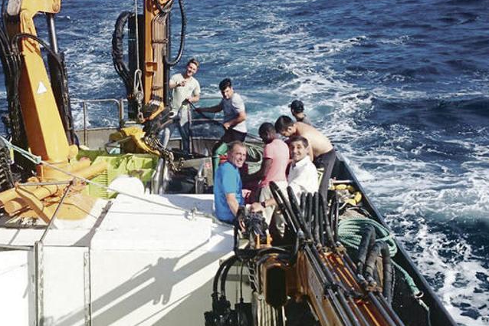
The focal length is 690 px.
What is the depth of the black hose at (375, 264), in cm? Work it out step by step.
Endpoints: (383, 244), (373, 286)
Actual span ≈ 30.1 cm
Span in the image = √((383 - 373)² + (286 - 244)²) = 43 px
Distance from the camera = focal length · actual span / span in the image = 690 · 30.1 / 43 = 483.0 cm
